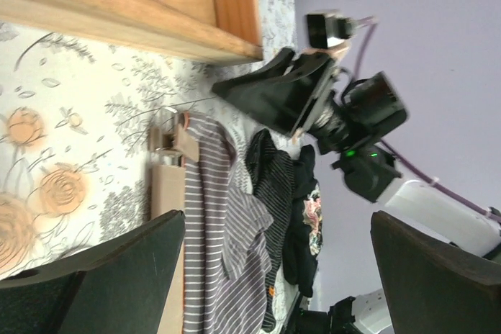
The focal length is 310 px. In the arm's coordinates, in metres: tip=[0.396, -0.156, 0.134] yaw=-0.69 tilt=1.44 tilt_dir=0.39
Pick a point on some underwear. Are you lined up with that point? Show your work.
Underwear: pixel (214, 238)
Going straight down, the gripper lands at: (72, 218)
Gap right in the image ≈ 0.127 m
Gap up in the image ≈ -0.012 m
Image right, in the arm's axes = (cos(yaw), sin(yaw)) = (cos(-0.69), sin(-0.69)) = (0.771, -0.637)
Image up, in the arm's axes = (-sin(yaw), cos(yaw)) = (0.637, 0.771)
Move = gap right × image right + gap up × image up = 0.127 × (0.771, -0.637) + (-0.012) × (0.637, 0.771) = (0.090, -0.090) m
Goal = tip + move = (0.396, -0.156) + (0.090, -0.090) = (0.486, -0.246) m
Length of the move = √(0.090² + (-0.090)²) = 0.127 m
Lined up (within 0.02 m)? 0.127 ≥ 0.02, so no
